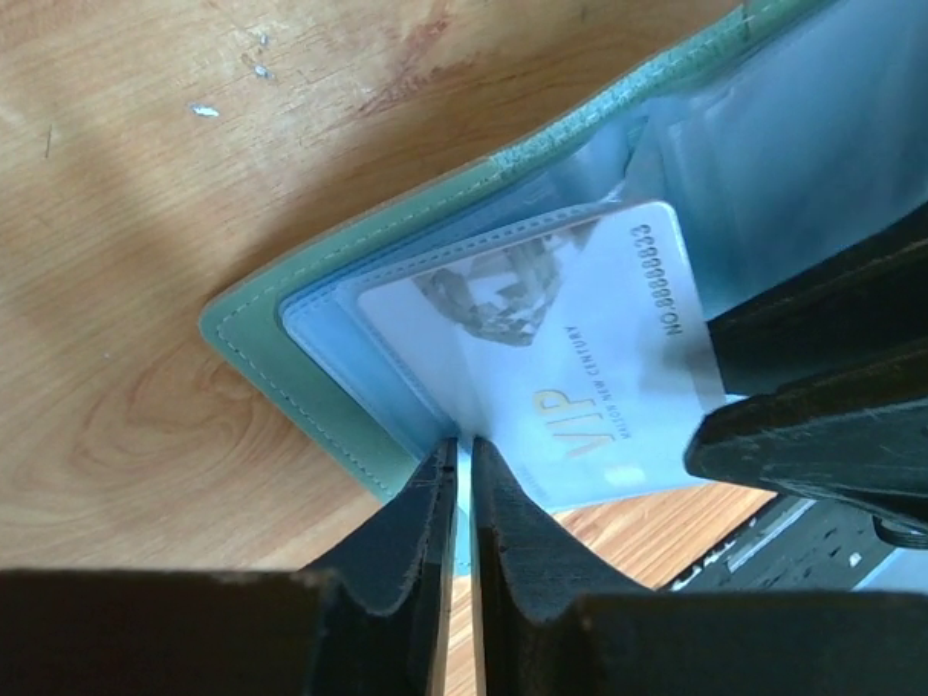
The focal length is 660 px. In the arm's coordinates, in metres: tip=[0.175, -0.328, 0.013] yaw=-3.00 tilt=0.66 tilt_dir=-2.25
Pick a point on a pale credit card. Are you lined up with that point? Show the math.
Pale credit card: pixel (543, 332)
Going straight down, the gripper lands at: (444, 434)
Error right in the image ≈ 0.009 m
Error up in the image ≈ 0.033 m
Image right, in the arm's axes = (cos(yaw), sin(yaw)) = (cos(-3.00), sin(-3.00)) = (-0.990, -0.141)
Image up, in the arm's axes = (-sin(yaw), cos(yaw)) = (0.141, -0.990)
Move = error right * image right + error up * image up = 0.009 * (-0.990, -0.141) + 0.033 * (0.141, -0.990) = (-0.004, -0.034) m
Target = tip + move = (0.175, -0.328) + (-0.004, -0.034) = (0.171, -0.362) m
Distance to move = sqrt((-0.004)^2 + (-0.034)^2) = 0.034 m
Lined up (within 0.02 m)? 0.034 >= 0.02, so no
